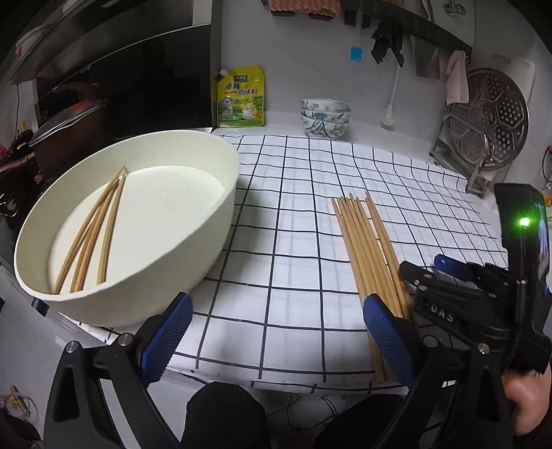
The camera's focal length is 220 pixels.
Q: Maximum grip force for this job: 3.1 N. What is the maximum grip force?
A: The maximum grip force is 3.1 N.
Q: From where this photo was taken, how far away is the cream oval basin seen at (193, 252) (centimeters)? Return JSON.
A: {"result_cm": 14.1}
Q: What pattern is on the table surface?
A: It has a grid of dark lines on white.
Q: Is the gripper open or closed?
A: The gripper is open.
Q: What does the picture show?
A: A black gripper is in front of a white table with a grid pattern, which holds a large cream basin with wooden sticks in it, more wooden sticks lying beside it, a stack of bowls and a yellow-green pouch.
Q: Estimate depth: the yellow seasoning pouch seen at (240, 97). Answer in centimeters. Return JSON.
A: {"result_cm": 50.6}
